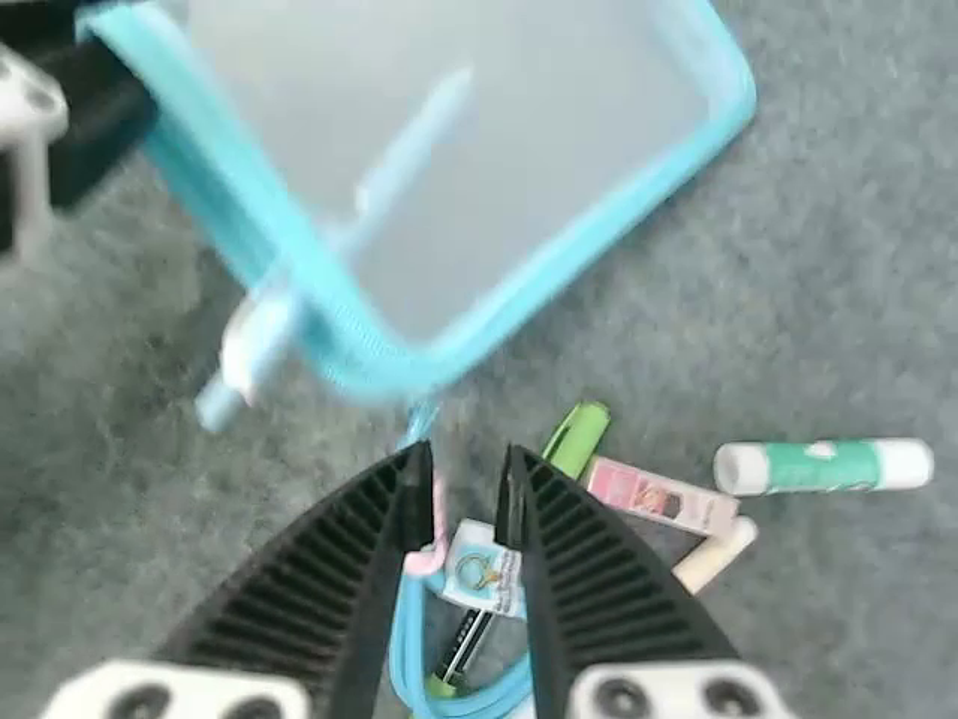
The true width of the green-and-white stick is 19 mm.
End to end, the green-and-white stick spans about 85 mm.
As the crow flies, the pink block at pixel x=660, y=499 to the green-and-white stick at pixel x=822, y=466 is 63 mm.
